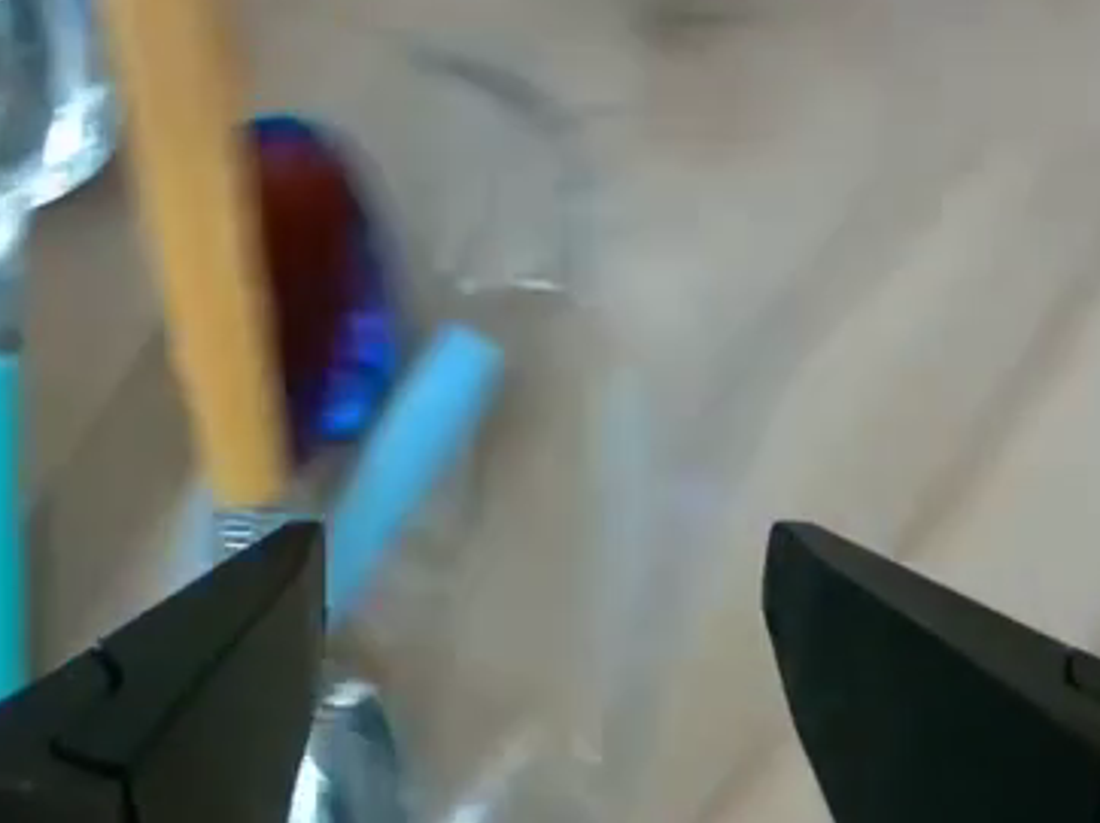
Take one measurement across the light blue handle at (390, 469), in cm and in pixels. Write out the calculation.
True size ~ 1.7 cm
Opposite edges: (364, 454), (432, 494)
Size in the image = sqrt((432 - 364)**2 + (494 - 454)**2) = 79 px
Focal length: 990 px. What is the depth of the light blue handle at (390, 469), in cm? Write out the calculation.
Distance = focal length * true size / size in the image = 990 * 1.7 / 79 = 21.3 cm
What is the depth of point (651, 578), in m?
0.22
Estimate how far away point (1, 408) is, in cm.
19.0
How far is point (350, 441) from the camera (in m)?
0.20
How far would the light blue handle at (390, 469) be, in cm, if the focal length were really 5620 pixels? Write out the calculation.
Distance = focal length * true size / size in the image = 5620 * 1.7 / 79 = 120.9 cm
